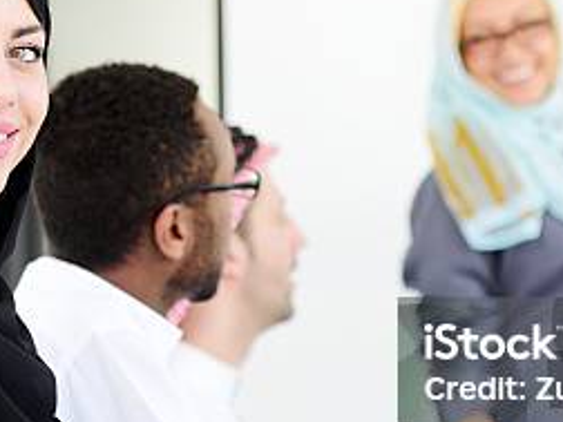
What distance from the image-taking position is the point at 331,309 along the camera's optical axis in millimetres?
4214

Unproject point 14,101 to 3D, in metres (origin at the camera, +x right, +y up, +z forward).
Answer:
(-0.26, 0.11, 1.91)

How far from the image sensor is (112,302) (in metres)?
2.55

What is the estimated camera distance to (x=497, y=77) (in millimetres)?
4249

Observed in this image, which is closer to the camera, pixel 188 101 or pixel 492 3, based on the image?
pixel 188 101

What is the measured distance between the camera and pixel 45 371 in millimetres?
1938

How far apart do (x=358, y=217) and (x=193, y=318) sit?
50 centimetres

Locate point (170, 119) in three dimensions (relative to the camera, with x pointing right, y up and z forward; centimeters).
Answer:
(-15, 12, 270)

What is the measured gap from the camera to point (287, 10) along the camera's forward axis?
430 centimetres

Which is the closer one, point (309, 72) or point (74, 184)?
point (74, 184)

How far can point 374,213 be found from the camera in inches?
166

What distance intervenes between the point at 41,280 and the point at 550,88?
1905 millimetres

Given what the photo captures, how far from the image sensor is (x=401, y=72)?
14.0 feet

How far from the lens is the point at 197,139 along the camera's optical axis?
2.71m

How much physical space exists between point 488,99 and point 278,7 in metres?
0.50

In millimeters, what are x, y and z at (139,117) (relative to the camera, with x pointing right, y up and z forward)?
(-193, 127, 2694)

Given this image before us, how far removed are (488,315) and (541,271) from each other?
0.15m

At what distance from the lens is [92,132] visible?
270cm

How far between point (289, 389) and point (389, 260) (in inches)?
13.7

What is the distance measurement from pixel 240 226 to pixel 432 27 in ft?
2.32

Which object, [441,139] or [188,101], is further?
[441,139]
